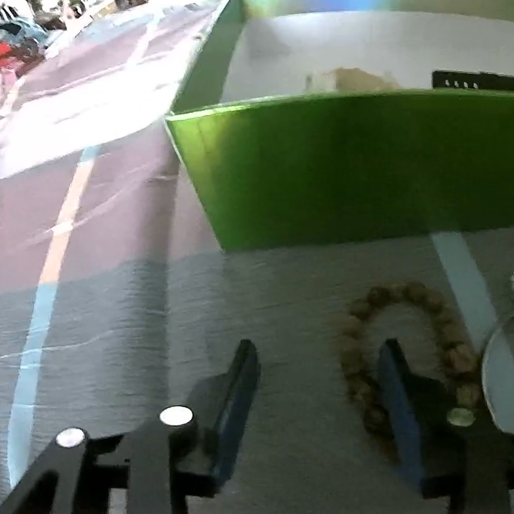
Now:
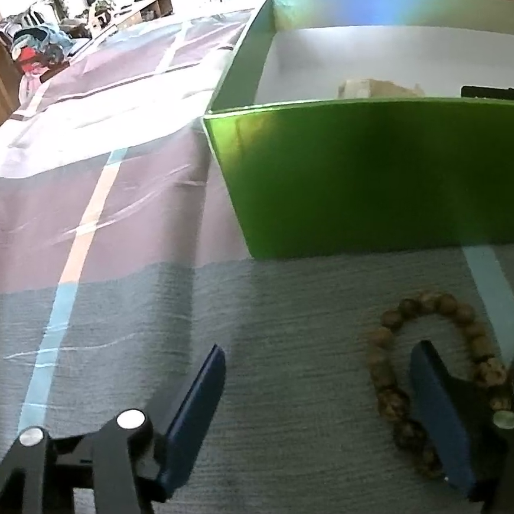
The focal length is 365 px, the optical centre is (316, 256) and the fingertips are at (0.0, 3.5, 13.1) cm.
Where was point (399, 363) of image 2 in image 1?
[369, 351]
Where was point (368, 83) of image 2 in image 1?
[336, 73]
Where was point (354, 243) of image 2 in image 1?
[322, 234]
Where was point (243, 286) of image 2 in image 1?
[214, 278]
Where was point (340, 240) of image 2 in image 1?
[307, 231]
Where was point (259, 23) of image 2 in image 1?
[228, 14]
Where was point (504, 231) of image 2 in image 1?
[475, 218]
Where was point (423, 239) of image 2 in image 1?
[392, 228]
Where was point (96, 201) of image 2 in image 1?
[71, 200]
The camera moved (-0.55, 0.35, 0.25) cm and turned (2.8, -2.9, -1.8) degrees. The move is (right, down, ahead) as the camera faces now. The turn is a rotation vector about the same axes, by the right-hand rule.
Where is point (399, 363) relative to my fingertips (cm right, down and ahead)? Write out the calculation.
In image 1: (369, 351)
Lens distortion: too large to triangulate
Depth by eye: about 12.6 cm
Right of the camera: about 3.0 cm
Down from the camera: about 3.9 cm
From the fingertips = (right, down, depth) - fingertips = (3.0, 3.9, 12.6) - (0.0, 3.5, 13.1) = (3.0, 0.4, -0.5) cm
Between the fingers? maybe
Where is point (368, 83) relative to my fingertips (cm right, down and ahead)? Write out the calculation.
In image 1: (336, 73)
Lens distortion: too large to triangulate
Depth by eye: about 17.1 cm
Right of the camera: about 2.7 cm
Down from the camera: about -8.9 cm
From the fingertips = (right, down, depth) - fingertips = (2.7, -8.9, 17.1) - (0.0, 3.5, 13.1) = (2.7, -12.4, 4.0) cm
Between the fingers? no
